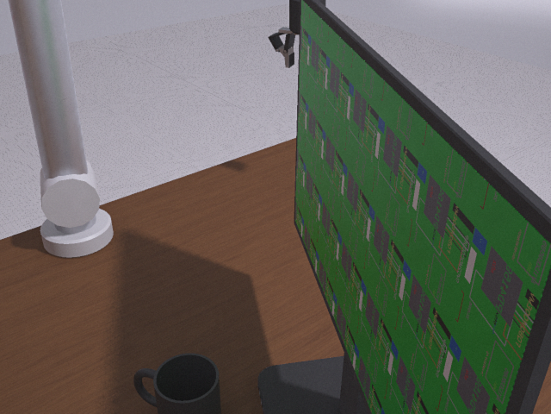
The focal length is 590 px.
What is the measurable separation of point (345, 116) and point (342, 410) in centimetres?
36.0

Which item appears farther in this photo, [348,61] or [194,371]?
[194,371]

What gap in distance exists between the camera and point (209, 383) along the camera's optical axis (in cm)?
69.7

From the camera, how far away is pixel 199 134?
3.45m

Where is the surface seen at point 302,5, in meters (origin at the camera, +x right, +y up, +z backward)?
(0.031, 0.229, -0.668)

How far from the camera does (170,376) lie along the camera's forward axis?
689 millimetres

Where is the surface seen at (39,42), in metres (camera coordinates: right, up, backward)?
(-0.329, 0.228, -0.816)

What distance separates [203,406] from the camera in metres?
0.64

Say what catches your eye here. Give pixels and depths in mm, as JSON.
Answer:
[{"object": "mug", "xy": [182, 385], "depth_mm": 708}]

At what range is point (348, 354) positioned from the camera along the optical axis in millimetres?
607

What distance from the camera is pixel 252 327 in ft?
2.76

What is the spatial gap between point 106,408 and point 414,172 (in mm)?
517

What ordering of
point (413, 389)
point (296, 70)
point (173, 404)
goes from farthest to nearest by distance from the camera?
point (296, 70)
point (173, 404)
point (413, 389)

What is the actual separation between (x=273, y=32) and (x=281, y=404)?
16.515ft

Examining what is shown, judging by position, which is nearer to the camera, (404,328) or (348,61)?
(404,328)

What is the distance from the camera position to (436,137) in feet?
1.18

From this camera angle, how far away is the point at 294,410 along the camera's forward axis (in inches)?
27.77

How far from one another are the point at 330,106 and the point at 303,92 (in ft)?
0.39
